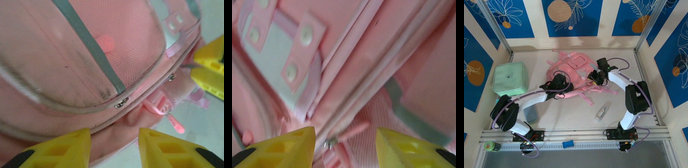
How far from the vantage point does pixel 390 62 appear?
3.33 inches

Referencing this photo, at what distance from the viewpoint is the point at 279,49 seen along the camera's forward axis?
0.118 metres

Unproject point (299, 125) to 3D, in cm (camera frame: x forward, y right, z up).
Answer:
(12.9, -4.1, -3.9)

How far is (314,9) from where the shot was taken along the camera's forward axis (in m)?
0.094

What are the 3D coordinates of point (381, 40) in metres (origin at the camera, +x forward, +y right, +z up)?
(0.081, 0.022, 0.025)

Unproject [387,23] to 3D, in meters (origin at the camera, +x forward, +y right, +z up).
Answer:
(0.077, 0.024, 0.033)

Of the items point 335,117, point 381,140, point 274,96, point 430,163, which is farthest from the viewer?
point 274,96

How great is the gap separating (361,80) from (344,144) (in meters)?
0.070

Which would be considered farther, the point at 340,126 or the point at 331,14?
the point at 340,126

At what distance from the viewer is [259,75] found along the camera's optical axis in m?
0.142

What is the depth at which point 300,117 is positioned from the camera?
0.122 metres

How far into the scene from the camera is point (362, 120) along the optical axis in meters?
0.113

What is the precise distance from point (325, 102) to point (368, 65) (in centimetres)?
4.6

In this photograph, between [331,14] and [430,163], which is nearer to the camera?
[430,163]

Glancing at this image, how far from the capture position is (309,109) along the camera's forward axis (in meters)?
0.116

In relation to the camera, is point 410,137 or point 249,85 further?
point 249,85

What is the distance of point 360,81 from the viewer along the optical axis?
0.305 feet

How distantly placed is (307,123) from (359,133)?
0.046m

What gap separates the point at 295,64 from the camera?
0.111 meters

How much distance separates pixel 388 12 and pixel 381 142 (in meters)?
0.074

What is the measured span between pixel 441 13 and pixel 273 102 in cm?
14.7

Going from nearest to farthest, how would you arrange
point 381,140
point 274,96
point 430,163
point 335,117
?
point 430,163 < point 381,140 < point 335,117 < point 274,96
